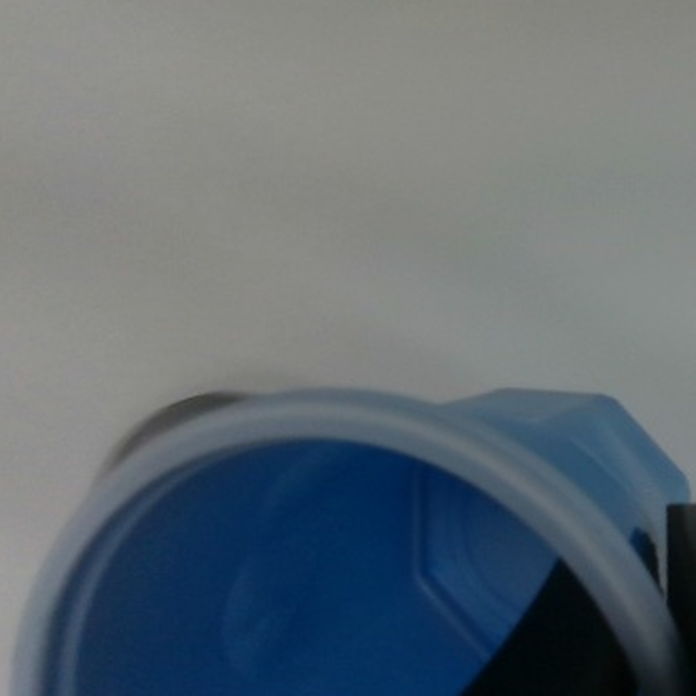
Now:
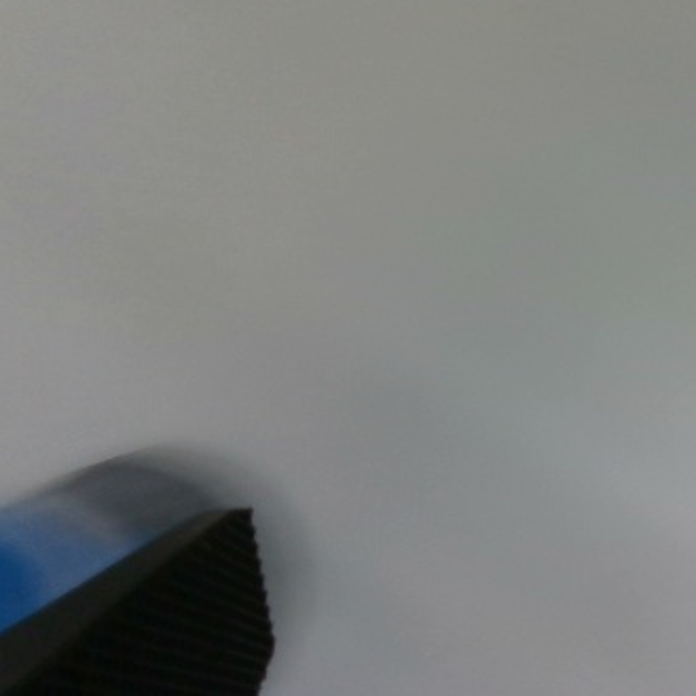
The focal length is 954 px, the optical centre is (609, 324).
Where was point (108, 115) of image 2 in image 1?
[175, 70]
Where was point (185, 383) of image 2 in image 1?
[258, 322]
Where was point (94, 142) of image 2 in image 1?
[162, 98]
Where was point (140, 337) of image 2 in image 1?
[215, 281]
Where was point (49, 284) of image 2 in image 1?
[134, 237]
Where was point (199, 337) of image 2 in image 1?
[268, 276]
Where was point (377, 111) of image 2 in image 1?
[419, 30]
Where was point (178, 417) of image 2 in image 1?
[254, 356]
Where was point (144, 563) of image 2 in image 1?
on the gripper
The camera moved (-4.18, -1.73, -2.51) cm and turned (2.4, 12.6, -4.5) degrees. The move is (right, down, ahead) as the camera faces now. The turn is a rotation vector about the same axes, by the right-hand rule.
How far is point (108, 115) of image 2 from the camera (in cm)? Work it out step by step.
Same point in image 1: (175, 70)
Lens distortion: small
With the camera's turn undone = (175, 70) rotated by (-2.4, -12.6, 4.5) degrees = (-80, 35)
Parallax in x = -80 - 108 = -188 px
Pixels from centre = -80 - 609 = -689 px
Depth = (focal length · move right - pixels from centre · move ahead) / parallax = (954 · (-4.18) - (-689) · (-2.51)) / (-188) = (-3987.72 - 1729.39) / (-188) = -5717.11 / (-188) = 30.4 cm
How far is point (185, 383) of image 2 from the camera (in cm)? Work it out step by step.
Same point in image 1: (258, 322)
Lens distortion: small
With the camera's turn undone = (258, 322) rotated by (-2.4, -12.6, 4.5) degrees = (-6, 325)
Parallax in x = -6 - 185 = -191 px
Pixels from centre = -6 - 609 = -615 px
Depth = (focal length · move right - pixels from centre · move ahead) / parallax = (954 · (-4.18) - (-615) · (-2.51)) / (-191) = (-3987.72 - 1543.65) / (-191) = -5531.37 / (-191) = 29.0 cm
